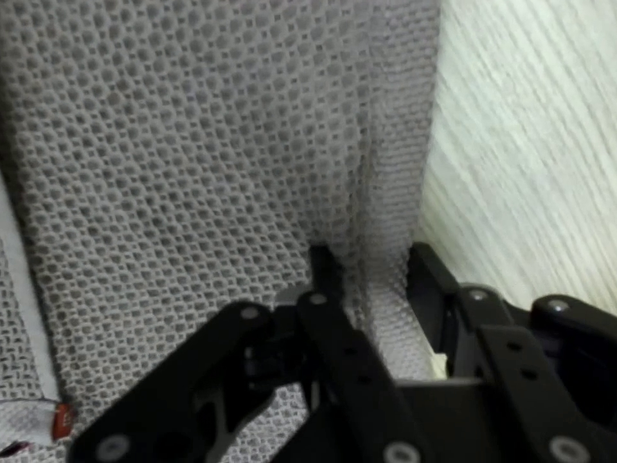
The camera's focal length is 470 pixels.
| 3D distance between the spot at pixel (355, 72) and the towel at pixel (157, 161) | 7.2 centimeters |
| depth to the towel at pixel (157, 161) | 15.8 centimeters |
| depth of the spot at pixel (304, 244) | 17.0 centimeters |
| measured depth of the spot at pixel (143, 191) | 16.1 centimeters |
| 3D dist the spot at pixel (304, 244) to the spot at pixel (565, 121) | 9.5 centimeters |
| camera range to the spot at pixel (163, 76) | 14.8 centimeters |
| distance camera to the spot at pixel (355, 72) | 14.7 centimeters |
